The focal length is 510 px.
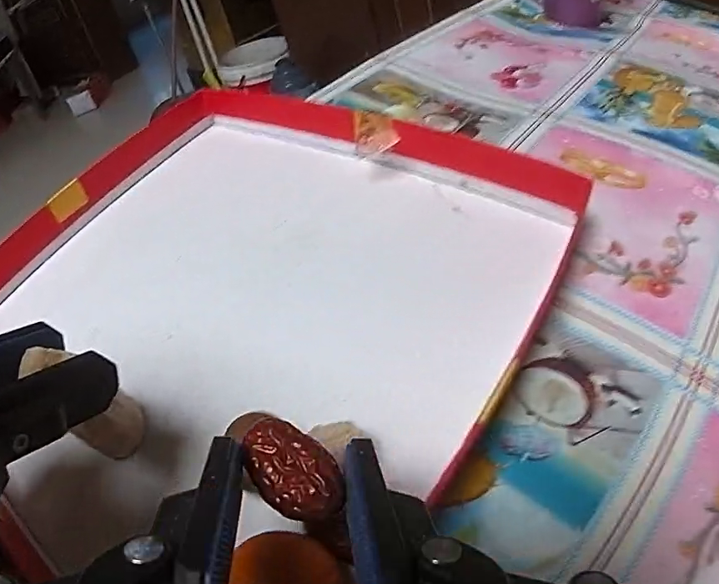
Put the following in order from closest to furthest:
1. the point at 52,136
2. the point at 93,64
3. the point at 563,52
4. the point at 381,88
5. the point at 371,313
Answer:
the point at 371,313 → the point at 381,88 → the point at 563,52 → the point at 52,136 → the point at 93,64

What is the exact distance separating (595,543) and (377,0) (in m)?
1.504

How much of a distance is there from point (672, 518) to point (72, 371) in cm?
18.9

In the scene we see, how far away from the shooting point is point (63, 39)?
2.996 m

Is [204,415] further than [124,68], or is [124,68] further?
[124,68]

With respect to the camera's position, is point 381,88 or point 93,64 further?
point 93,64

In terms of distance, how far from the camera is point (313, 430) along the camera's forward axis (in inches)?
6.23

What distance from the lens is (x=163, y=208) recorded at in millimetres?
280

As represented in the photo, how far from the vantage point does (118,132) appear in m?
2.352

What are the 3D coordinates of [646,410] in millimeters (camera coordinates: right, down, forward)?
(106, 41, 164)

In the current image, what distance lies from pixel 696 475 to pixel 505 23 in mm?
436

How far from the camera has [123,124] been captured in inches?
95.12

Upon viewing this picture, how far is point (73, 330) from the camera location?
0.731 ft

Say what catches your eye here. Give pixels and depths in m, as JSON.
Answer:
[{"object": "red date", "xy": [294, 478], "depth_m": 0.113}]

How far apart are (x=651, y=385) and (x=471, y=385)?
0.235 ft

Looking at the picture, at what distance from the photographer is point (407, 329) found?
202 mm

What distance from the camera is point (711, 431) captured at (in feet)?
0.498

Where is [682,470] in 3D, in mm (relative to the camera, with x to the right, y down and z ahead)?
(115, 59, 145)
